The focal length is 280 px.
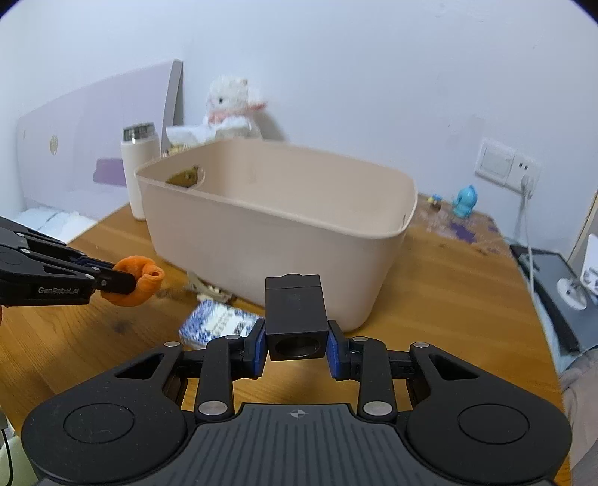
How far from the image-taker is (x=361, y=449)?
44 mm

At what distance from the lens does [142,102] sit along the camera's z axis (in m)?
0.631

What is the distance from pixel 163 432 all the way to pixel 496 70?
0.733 meters

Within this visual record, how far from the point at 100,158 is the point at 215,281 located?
0.853 meters

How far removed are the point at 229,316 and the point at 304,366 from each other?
81 mm

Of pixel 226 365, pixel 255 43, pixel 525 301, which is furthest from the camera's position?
pixel 255 43

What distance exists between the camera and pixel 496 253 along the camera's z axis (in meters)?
0.425

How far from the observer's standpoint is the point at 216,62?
581 mm

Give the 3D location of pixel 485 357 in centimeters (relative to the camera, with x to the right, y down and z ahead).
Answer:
(20.8, 10.4, 24.4)

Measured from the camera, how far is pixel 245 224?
219mm

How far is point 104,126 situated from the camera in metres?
0.700

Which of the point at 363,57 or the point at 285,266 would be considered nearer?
the point at 285,266

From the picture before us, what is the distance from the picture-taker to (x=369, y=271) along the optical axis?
20.7 cm

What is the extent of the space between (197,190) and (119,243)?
5.82 inches

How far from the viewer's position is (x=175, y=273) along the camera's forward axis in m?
0.322

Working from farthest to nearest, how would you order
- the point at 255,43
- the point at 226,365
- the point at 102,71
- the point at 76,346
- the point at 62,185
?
the point at 62,185
the point at 102,71
the point at 255,43
the point at 76,346
the point at 226,365

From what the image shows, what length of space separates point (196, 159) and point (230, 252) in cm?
20.6

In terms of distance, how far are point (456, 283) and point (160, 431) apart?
0.391 metres

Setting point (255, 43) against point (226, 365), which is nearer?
point (226, 365)

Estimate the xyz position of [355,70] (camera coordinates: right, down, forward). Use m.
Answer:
(0.133, -0.426, 0.507)

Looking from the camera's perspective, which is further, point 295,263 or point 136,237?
point 136,237

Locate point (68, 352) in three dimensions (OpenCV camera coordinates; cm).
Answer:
(-23.6, 9.4, 20.6)

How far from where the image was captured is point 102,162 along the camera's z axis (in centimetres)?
75.9
